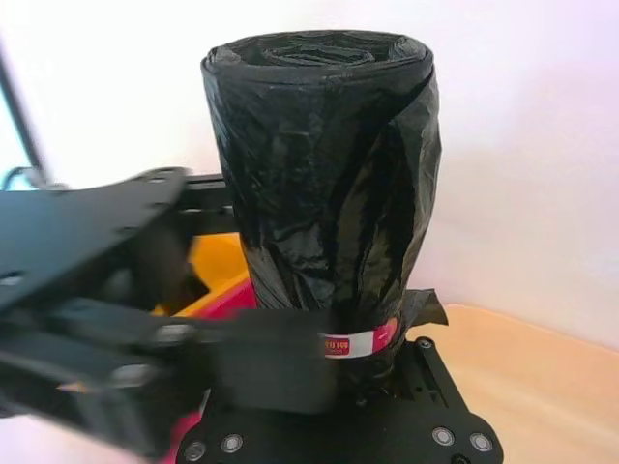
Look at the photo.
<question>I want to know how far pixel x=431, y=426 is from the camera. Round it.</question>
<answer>About 4 in from the camera.</answer>
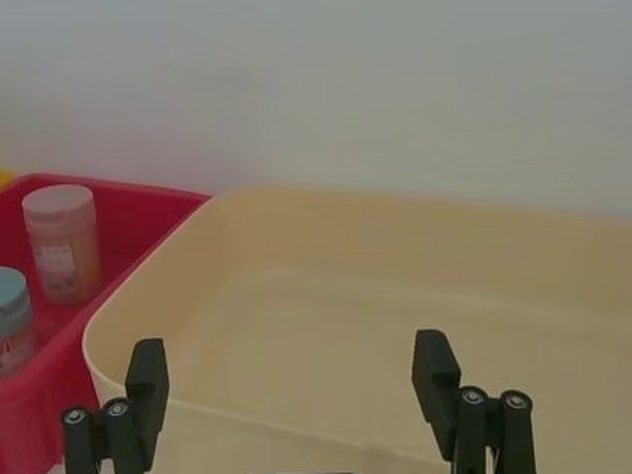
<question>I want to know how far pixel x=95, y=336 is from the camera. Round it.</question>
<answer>About 11 in from the camera.</answer>
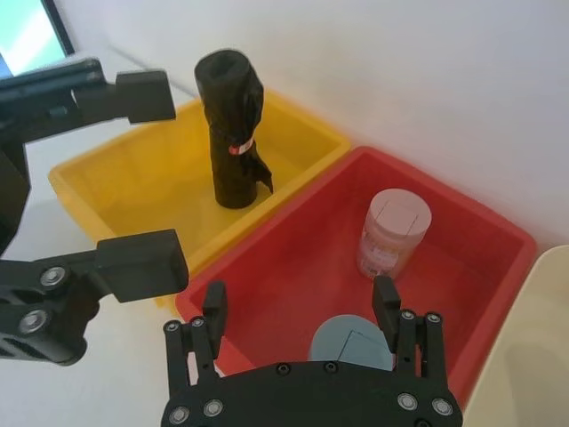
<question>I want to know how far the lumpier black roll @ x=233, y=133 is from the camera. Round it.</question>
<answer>About 12 in from the camera.</answer>
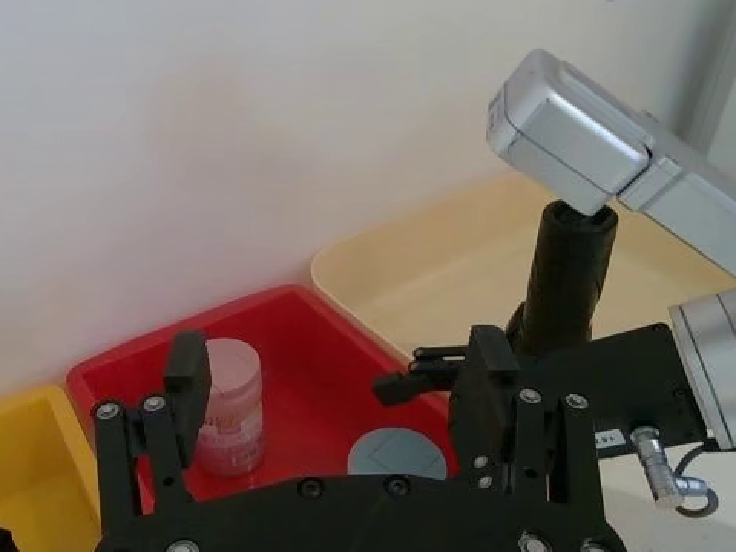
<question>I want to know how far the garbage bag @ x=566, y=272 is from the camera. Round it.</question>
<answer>About 14 in from the camera.</answer>
